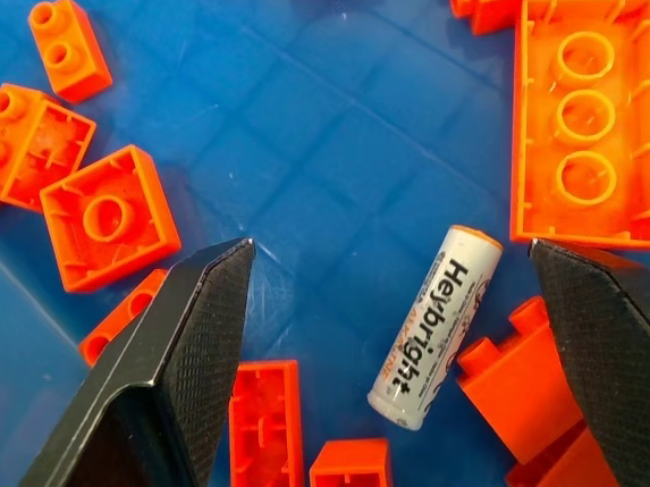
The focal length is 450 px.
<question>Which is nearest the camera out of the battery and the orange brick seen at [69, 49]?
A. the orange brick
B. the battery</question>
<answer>B</answer>
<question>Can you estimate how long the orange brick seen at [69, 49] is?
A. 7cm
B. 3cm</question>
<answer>B</answer>
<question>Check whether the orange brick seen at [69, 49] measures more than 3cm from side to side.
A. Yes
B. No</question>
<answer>B</answer>
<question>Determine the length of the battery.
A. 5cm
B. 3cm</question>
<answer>A</answer>
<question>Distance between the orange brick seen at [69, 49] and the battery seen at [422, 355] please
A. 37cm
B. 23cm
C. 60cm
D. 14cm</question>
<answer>D</answer>
